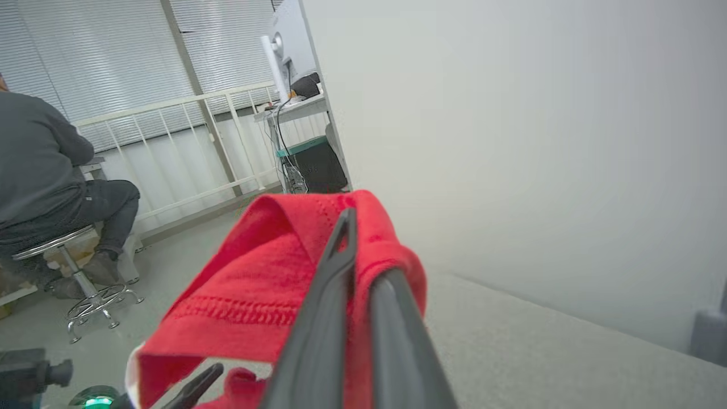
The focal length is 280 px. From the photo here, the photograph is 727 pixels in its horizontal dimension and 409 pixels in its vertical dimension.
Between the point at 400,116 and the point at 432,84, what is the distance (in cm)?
14.0

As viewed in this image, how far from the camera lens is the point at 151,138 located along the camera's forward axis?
2.67 meters

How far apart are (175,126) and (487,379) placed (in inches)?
130.40

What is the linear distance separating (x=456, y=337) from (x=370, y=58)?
765 millimetres

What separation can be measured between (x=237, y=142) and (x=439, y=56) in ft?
9.07

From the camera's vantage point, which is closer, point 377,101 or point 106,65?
point 377,101

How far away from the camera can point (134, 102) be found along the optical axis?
2.52 meters

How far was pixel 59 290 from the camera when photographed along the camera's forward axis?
1552mm

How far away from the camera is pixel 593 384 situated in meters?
0.28

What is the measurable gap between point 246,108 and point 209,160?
0.69 meters

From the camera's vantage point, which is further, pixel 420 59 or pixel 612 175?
pixel 420 59

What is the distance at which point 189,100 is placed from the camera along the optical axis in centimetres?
274.3

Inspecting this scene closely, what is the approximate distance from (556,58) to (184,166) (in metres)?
3.25

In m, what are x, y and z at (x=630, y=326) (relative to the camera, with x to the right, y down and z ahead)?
(0.523, 0.248, 0.511)

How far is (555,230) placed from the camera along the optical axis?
0.57m

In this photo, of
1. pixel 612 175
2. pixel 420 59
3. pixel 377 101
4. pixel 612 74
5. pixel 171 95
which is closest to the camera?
pixel 612 74

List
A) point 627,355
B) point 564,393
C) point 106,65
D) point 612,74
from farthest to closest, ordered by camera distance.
point 106,65 → point 612,74 → point 627,355 → point 564,393

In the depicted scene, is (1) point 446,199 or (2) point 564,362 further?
(1) point 446,199

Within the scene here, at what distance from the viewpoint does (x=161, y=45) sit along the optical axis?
2548 mm

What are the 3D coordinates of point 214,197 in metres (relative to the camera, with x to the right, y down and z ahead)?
(-1.615, -0.024, 3.060)

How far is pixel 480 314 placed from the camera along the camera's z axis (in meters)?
0.42

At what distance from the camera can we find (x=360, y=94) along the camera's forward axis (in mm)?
898

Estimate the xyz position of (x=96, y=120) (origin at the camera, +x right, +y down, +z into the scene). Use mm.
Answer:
(-2248, -672, 2283)
